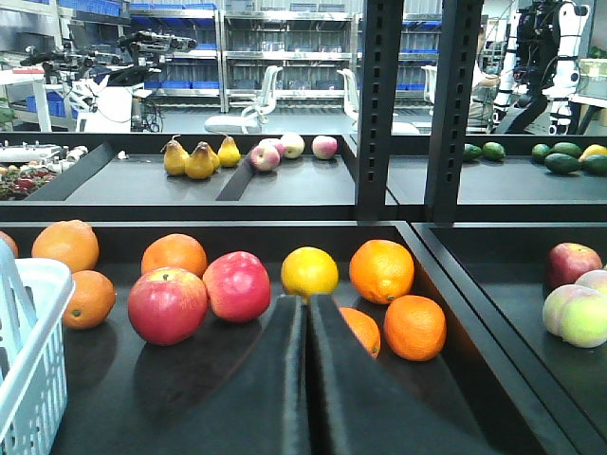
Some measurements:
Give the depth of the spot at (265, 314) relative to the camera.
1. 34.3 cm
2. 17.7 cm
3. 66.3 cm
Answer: 3.
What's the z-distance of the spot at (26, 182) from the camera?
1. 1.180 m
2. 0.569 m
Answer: 1.
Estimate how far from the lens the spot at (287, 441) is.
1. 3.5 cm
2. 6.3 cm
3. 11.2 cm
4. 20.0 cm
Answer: 2.
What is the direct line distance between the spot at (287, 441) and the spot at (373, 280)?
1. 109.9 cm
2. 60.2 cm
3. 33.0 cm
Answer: 2.
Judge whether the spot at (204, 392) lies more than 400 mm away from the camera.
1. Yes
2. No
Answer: 1.
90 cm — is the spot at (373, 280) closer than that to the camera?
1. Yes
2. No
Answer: 1.
